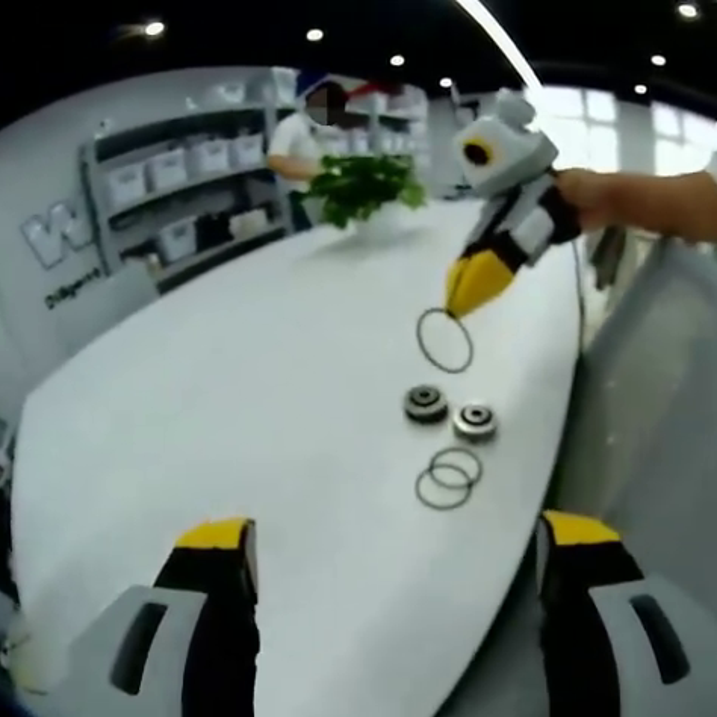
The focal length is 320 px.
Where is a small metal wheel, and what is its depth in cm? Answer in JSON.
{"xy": [427, 407], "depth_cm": 29.5}
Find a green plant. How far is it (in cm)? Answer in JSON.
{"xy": [353, 185], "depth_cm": 77.4}
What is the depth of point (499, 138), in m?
0.182
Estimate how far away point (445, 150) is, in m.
4.124
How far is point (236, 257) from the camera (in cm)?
253.5
